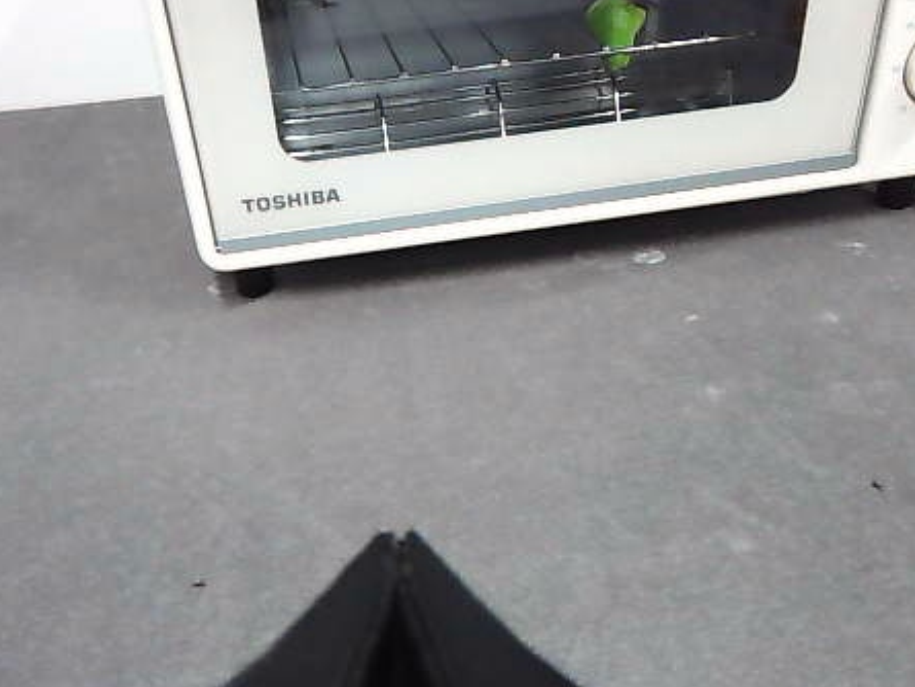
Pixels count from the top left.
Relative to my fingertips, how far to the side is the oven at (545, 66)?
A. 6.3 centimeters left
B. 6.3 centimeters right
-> B
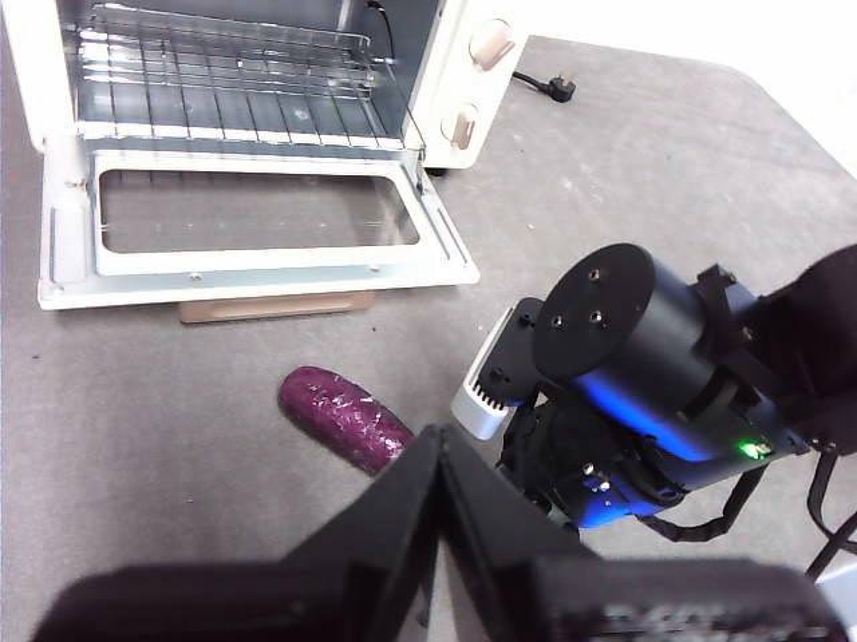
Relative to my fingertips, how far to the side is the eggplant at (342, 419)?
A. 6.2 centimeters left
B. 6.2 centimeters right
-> A
